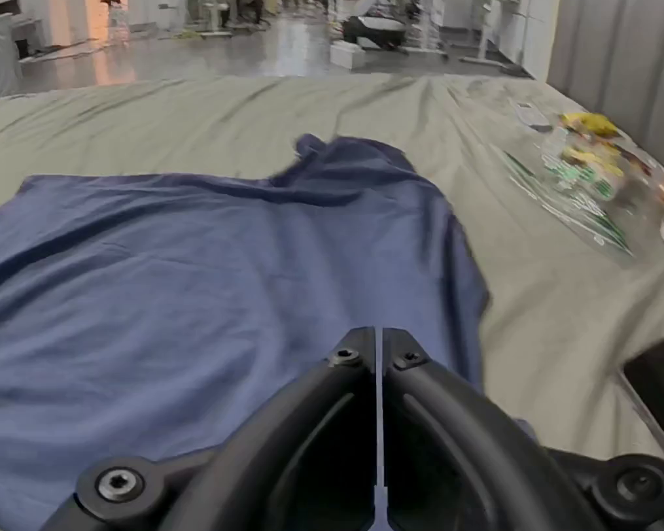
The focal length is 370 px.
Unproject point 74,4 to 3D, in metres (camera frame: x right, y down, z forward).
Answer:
(-5.154, -4.406, 4.743)

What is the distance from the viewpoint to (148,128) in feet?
2.095

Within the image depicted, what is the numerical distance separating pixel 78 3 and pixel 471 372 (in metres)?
8.198

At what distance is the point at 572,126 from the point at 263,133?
1.661 ft

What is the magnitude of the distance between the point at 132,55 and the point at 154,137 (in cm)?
480.3

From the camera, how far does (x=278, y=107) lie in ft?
2.317

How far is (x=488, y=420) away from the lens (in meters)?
0.067

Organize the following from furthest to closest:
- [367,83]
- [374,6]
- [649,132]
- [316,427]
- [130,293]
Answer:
[374,6] > [367,83] > [649,132] > [130,293] > [316,427]

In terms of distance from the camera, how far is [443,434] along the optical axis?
7.0 cm

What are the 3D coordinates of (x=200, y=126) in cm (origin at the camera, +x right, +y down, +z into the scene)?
(-25.3, -24.6, 63.8)

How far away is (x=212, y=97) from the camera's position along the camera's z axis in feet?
2.542

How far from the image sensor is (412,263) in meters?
0.339

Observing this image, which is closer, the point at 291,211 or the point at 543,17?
the point at 291,211

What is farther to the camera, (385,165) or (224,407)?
(385,165)

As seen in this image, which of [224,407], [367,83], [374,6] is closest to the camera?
[224,407]

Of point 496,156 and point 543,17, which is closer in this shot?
point 496,156

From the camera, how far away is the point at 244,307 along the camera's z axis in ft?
1.074

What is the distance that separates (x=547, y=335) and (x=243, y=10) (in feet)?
19.970

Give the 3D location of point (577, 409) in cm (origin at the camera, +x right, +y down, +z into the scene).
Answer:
(17.3, 11.9, 22.7)

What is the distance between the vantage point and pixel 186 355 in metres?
0.289

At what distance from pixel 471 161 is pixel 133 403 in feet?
1.689

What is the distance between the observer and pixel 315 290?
1.119 feet

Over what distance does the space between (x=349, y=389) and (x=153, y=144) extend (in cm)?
62.8
